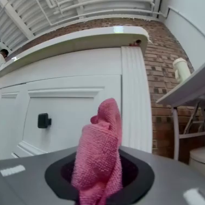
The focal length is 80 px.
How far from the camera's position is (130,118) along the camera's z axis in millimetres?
128

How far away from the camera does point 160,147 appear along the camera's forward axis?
0.497 metres

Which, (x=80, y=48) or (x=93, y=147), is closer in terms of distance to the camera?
(x=93, y=147)

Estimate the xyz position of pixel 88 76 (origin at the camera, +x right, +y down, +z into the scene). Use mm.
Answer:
(-30, -54, 167)

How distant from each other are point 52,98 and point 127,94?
0.165 metres

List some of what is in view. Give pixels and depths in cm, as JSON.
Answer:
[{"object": "cloth", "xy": [102, 165], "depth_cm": 6.2}]

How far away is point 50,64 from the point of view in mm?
214

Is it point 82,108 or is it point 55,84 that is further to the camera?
point 55,84

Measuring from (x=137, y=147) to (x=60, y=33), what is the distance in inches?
82.69

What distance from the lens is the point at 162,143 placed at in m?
0.502

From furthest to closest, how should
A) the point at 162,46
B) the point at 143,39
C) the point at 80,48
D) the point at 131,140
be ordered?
the point at 162,46, the point at 80,48, the point at 143,39, the point at 131,140

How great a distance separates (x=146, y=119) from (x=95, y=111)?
3.46 inches

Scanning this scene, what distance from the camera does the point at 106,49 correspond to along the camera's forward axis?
194mm

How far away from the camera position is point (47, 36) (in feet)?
4.556

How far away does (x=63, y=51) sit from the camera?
0.694 feet

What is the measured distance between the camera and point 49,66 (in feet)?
0.702

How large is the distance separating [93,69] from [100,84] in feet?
0.157

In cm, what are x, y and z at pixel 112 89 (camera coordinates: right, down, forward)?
(1.8, -2.4, 14.9)
